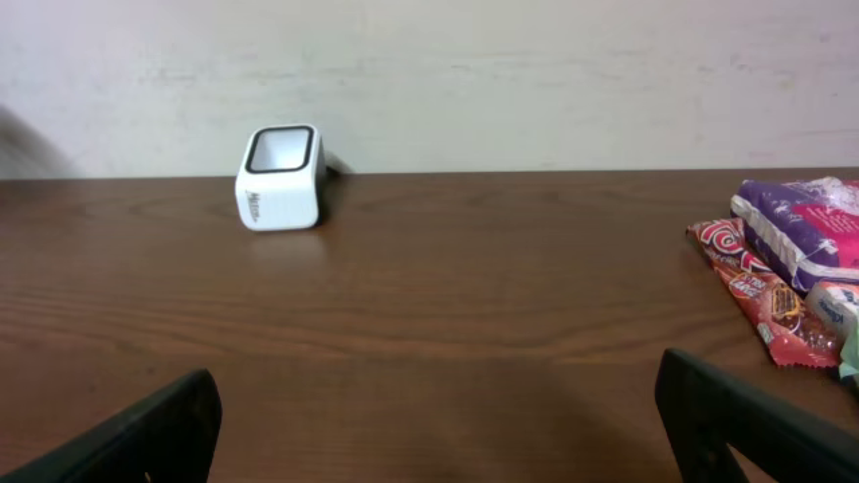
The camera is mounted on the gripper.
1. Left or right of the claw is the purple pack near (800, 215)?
right
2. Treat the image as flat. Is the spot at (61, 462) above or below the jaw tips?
below
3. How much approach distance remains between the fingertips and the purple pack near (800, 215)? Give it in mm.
259 mm
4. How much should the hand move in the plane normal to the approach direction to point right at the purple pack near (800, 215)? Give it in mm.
right: 305 mm / down: 57 mm
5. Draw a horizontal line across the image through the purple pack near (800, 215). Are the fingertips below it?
yes
